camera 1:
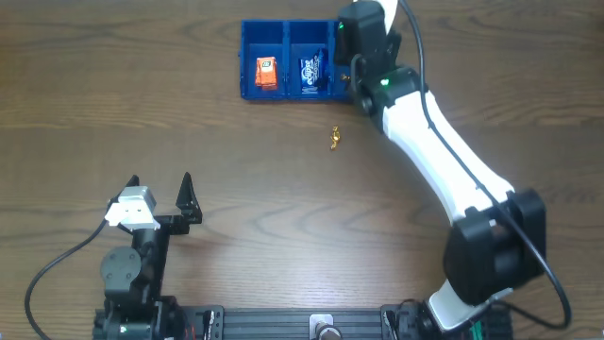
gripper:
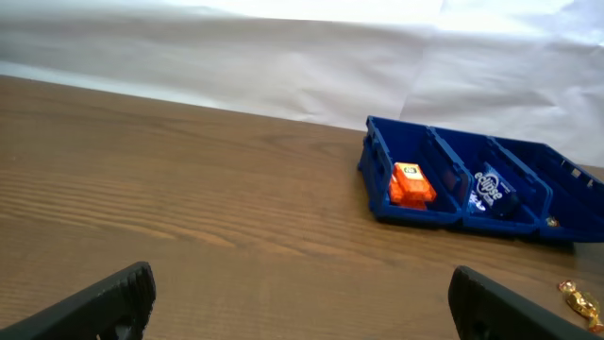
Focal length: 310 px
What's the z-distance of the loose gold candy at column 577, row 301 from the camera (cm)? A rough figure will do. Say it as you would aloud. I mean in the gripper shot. thirty-two centimetres
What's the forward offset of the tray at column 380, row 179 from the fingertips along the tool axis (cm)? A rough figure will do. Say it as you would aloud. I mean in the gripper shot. twenty-eight centimetres
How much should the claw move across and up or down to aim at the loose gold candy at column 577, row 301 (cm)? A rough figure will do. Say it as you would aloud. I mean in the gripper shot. right by twenty-eight centimetres, down by nineteen centimetres
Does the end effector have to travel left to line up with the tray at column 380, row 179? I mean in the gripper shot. no
